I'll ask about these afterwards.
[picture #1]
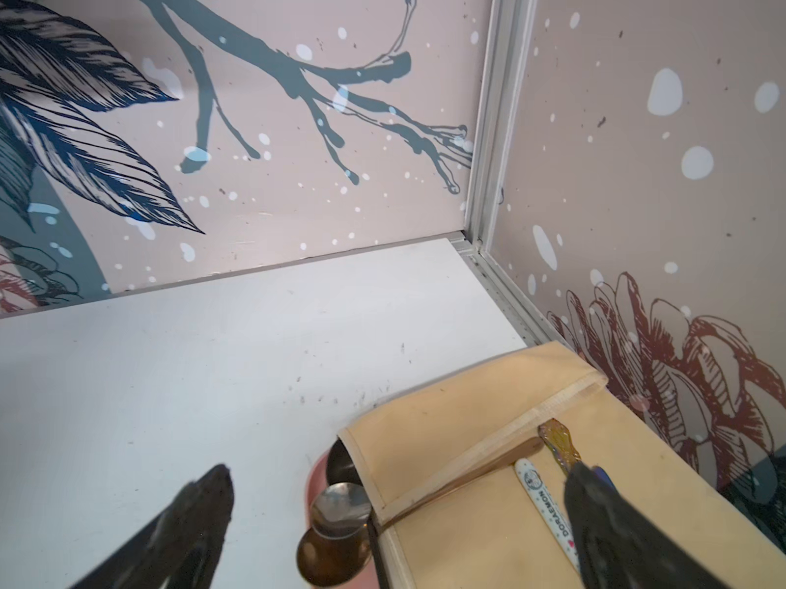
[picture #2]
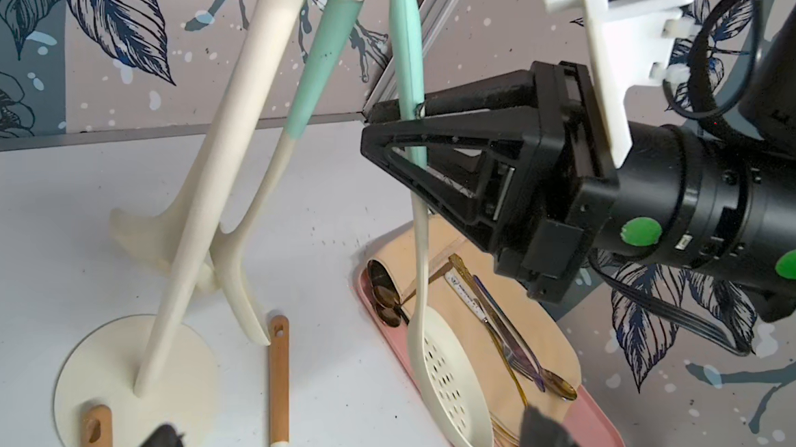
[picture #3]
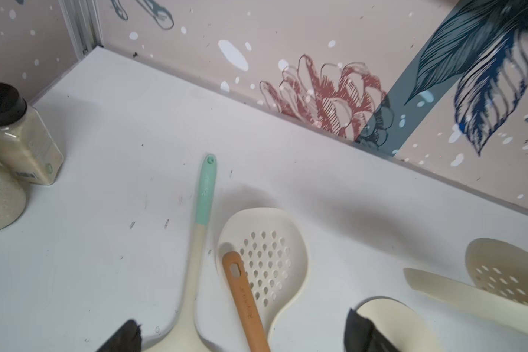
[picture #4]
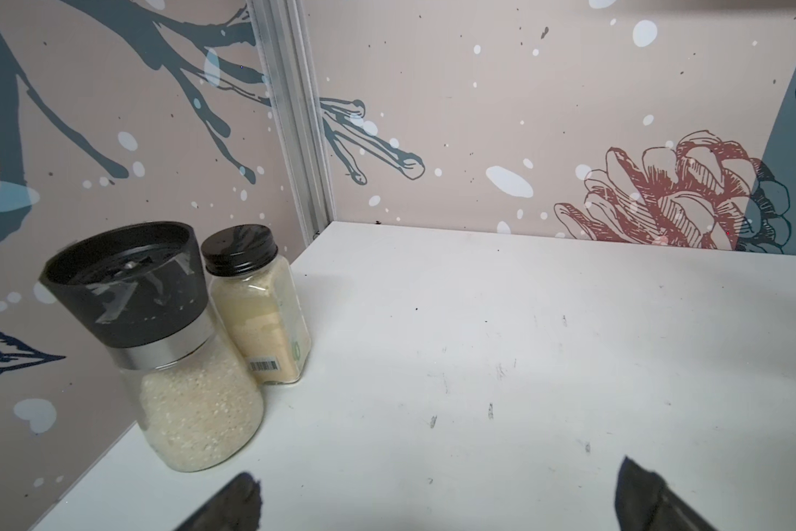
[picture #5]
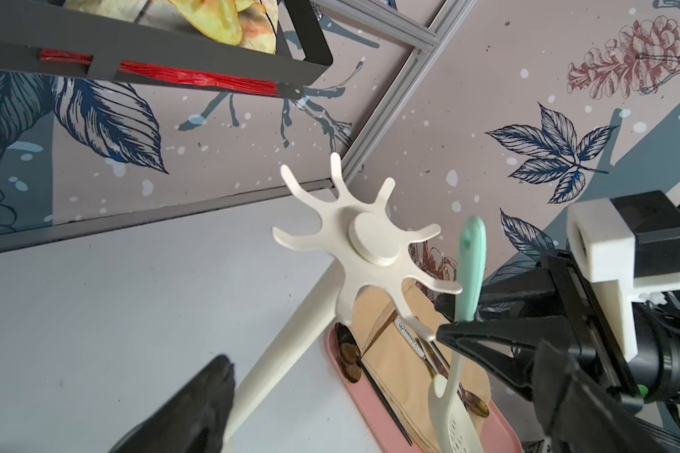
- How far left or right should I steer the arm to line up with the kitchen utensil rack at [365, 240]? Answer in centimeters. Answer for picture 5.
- Just about 1.0 centimeters left.
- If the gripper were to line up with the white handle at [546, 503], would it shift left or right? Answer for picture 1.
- The white handle at [546, 503]? right.
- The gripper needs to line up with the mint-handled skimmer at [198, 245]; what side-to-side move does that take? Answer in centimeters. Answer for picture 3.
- Close to 5.6 centimeters left.
